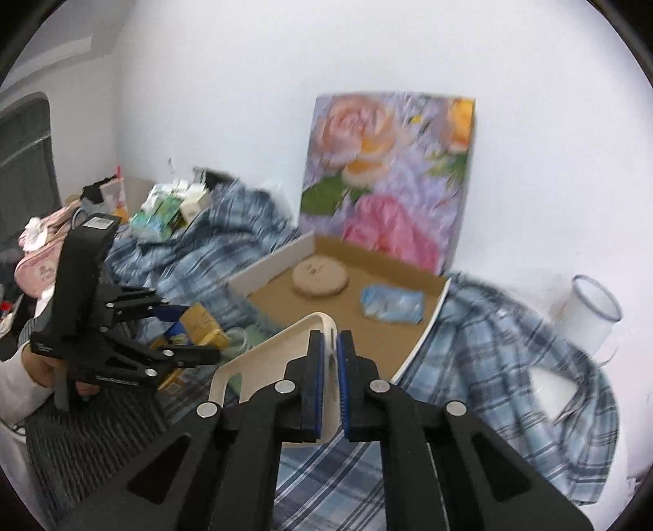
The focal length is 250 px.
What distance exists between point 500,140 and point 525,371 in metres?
0.327

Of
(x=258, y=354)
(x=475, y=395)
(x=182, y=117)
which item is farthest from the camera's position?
(x=182, y=117)

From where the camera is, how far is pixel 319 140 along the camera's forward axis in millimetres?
430

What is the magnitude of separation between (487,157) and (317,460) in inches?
17.66

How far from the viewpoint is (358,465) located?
16.4cm

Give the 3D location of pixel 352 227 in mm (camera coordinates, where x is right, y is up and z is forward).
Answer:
(46, 78, 431)

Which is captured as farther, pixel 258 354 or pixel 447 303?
pixel 447 303

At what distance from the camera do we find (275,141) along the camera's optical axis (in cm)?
53.3

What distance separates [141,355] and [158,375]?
23 millimetres

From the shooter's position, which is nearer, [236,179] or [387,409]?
[387,409]

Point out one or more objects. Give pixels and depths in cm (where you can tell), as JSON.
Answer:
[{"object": "cream phone case", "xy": [266, 359], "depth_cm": 15.5}, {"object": "white mug", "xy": [587, 313]}, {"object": "pack", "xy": [204, 326], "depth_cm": 19.9}]

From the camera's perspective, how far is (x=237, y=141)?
0.603 m

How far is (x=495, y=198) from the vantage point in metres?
0.327

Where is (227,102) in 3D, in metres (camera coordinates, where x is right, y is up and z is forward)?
(-0.278, 0.482, 0.555)

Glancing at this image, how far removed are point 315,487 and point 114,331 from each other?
0.200 metres

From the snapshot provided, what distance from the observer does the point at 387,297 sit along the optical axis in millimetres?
304

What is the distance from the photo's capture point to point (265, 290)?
0.361 meters

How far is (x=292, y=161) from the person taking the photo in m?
0.533
